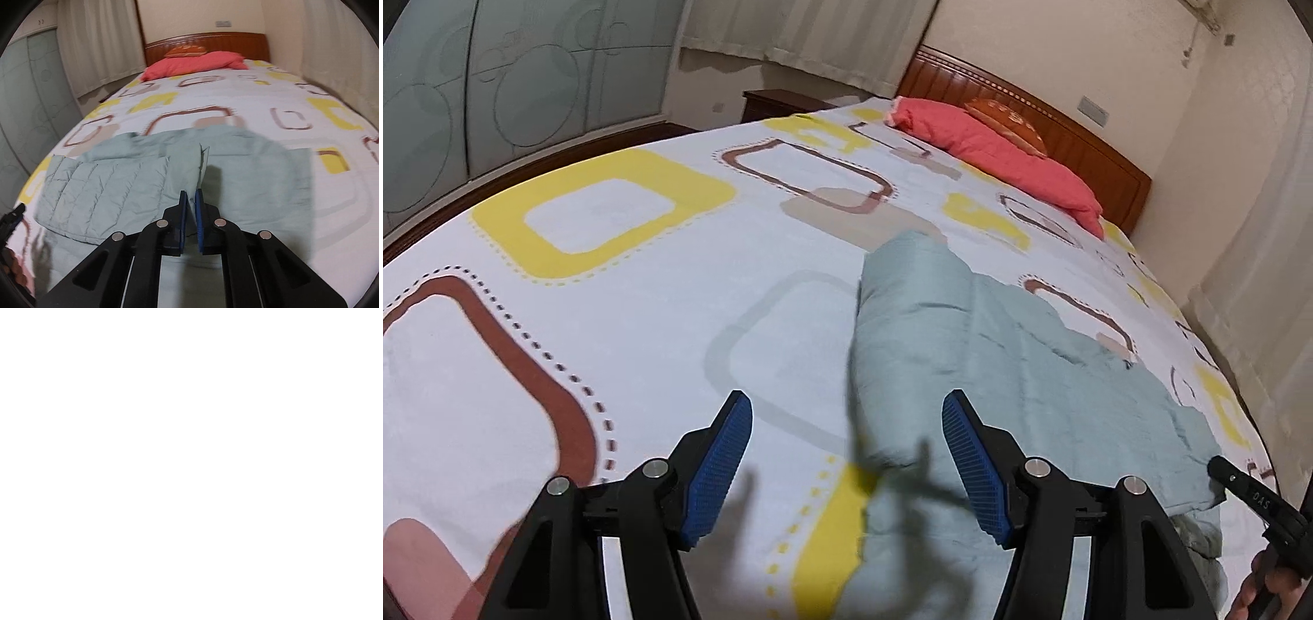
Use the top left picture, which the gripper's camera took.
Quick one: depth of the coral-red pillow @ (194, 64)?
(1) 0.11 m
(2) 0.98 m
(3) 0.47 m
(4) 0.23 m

2

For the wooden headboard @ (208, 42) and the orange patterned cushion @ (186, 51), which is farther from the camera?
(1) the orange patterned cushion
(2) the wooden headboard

2

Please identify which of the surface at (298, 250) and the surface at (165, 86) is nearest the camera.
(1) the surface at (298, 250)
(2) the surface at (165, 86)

1

